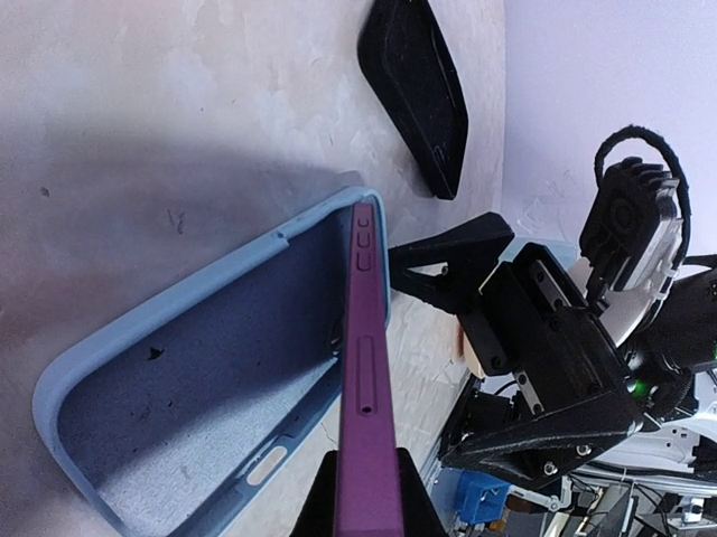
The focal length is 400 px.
Question: Which one is closer up, the surface at [155, 36] or the surface at [469, 488]? Answer in a sentence.
Answer: Measured from the camera, the closer of the surface at [155, 36] and the surface at [469, 488] is the surface at [155, 36].

Question: Which of the two, the light blue case seen at [191, 380] or the surface at [275, 500], is further from the camera? Answer in a sentence. Not visible? Then just say "missing".
Answer: Ranking the light blue case seen at [191, 380] and the surface at [275, 500] by depth, the farther comes out as the surface at [275, 500].

